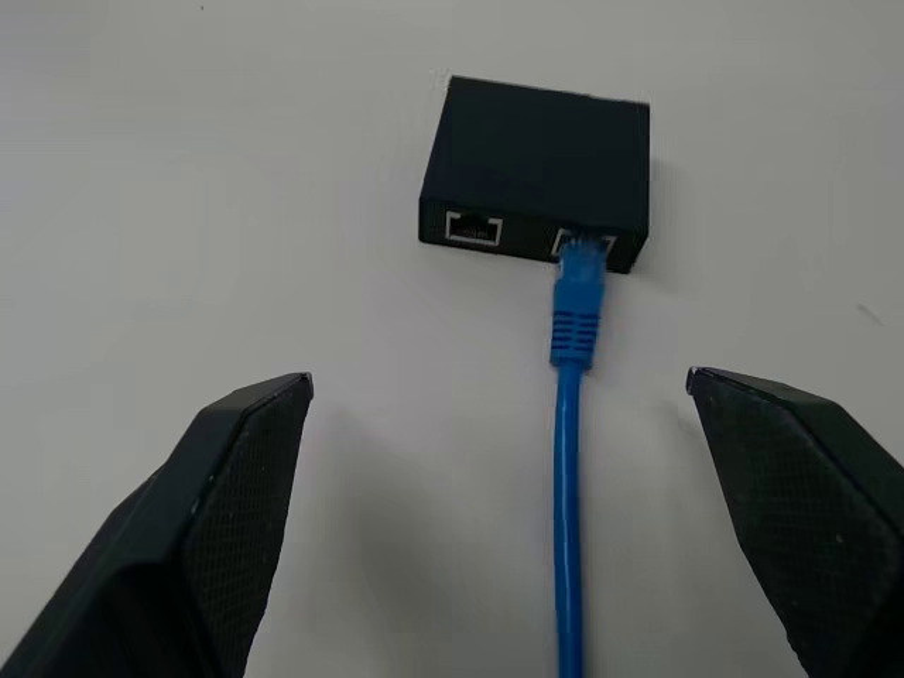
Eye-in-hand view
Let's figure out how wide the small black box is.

I'd put it at 53 millimeters.

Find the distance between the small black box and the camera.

It's roughly 137 millimeters from the lens.

